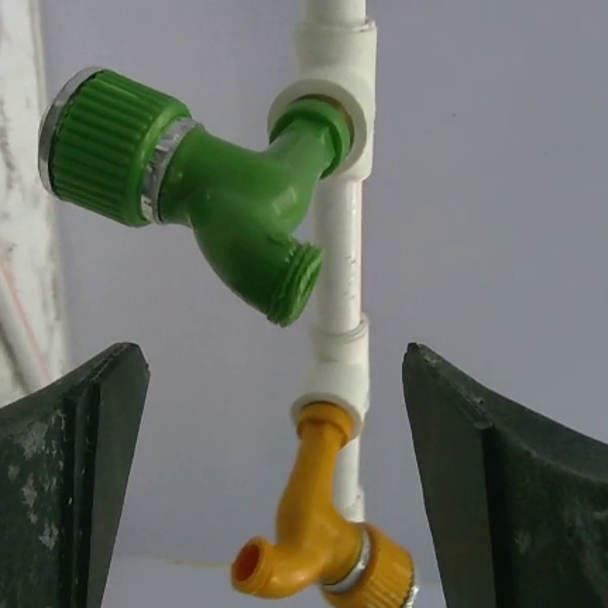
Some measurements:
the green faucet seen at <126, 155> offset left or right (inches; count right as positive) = -1.4
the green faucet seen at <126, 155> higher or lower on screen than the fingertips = higher
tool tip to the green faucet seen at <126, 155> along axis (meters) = 0.028
